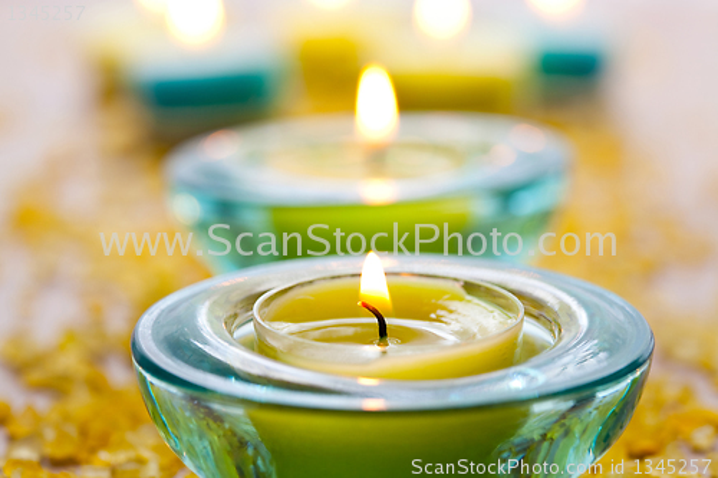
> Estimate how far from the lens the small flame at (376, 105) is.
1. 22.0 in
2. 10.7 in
2.
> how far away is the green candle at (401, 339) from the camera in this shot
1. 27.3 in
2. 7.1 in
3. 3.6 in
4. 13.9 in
2.
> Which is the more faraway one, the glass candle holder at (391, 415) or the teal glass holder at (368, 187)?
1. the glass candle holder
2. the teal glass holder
2.
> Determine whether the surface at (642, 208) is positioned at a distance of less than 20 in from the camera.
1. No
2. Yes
2.
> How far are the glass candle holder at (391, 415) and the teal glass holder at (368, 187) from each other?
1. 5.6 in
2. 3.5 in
2.
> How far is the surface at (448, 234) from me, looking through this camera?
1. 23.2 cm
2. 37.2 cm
1.
